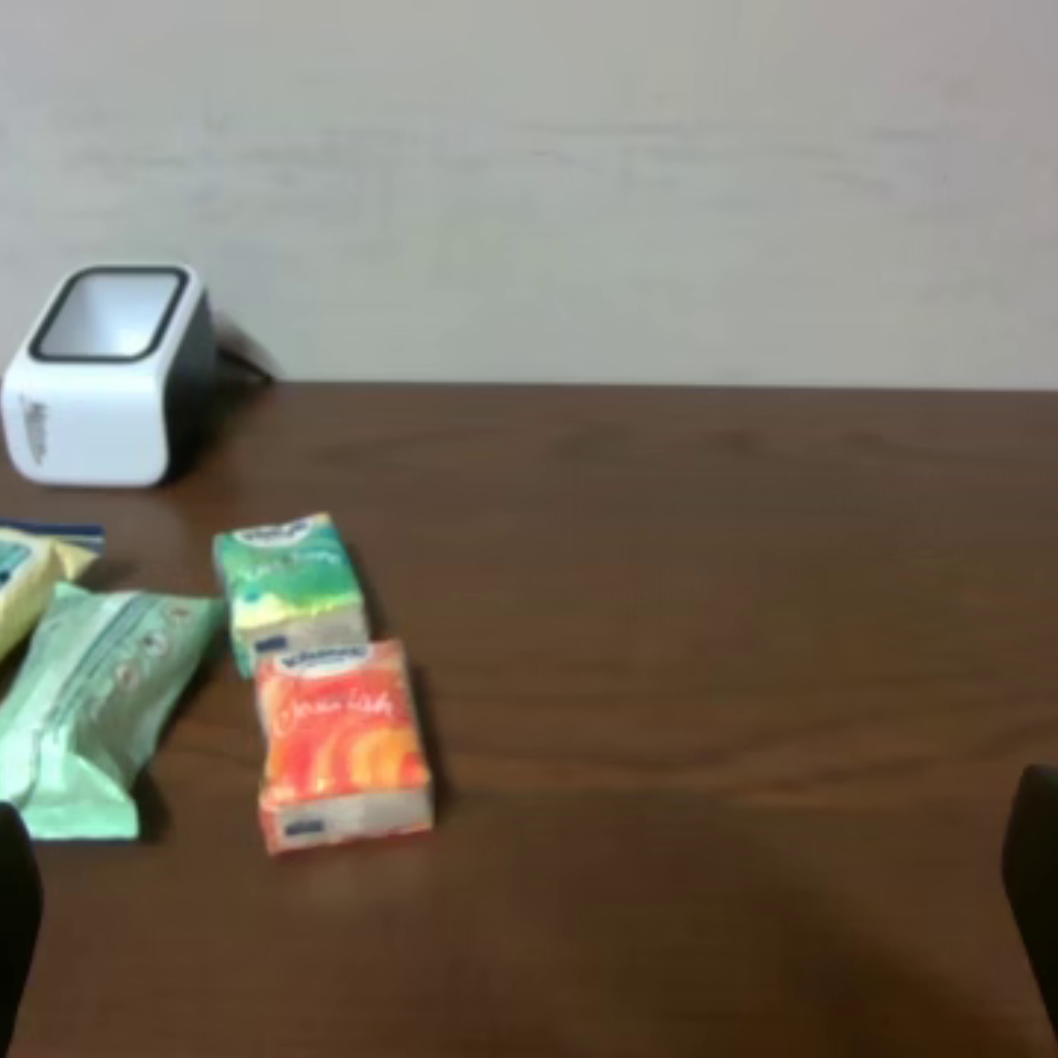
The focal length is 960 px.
The z-distance from the camera to the pale green pouch located at 57,753 is 11.5 in.
A gripper closing on the packet located at 345,792 needs an opening of about 1.8 in.
